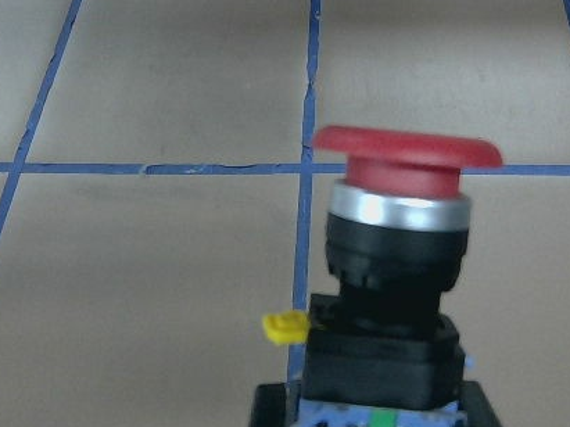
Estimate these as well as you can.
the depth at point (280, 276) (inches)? 18.3 in
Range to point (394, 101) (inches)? 21.3 in
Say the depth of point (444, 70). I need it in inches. 21.8 in
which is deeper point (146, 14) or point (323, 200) Point (146, 14)
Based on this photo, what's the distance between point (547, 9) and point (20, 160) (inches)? 19.2 in
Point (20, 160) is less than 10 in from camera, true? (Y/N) N
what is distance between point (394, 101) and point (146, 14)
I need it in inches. 10.3 in
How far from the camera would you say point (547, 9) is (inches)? 22.9 in
